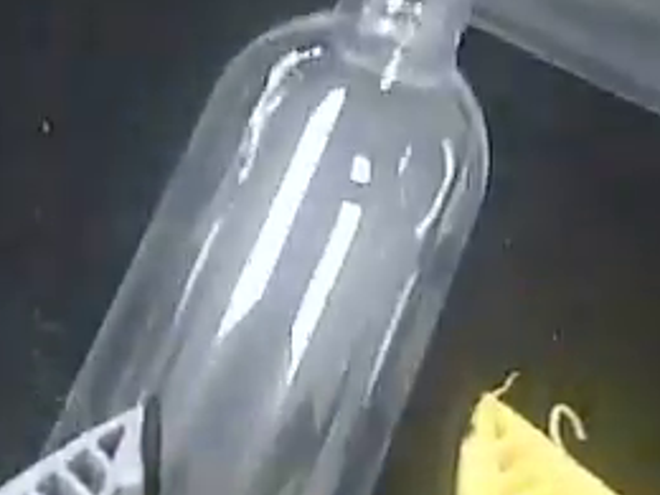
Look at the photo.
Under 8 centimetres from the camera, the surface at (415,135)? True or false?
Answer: false
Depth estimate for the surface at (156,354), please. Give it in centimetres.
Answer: It's roughly 15.2 centimetres from the lens.
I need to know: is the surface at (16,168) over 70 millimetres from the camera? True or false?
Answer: true
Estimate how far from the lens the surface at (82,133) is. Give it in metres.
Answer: Depth: 0.184 metres.
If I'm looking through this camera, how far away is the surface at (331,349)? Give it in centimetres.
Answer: 15.0 centimetres or so.
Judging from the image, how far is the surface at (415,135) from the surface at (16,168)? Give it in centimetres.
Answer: 6.5 centimetres
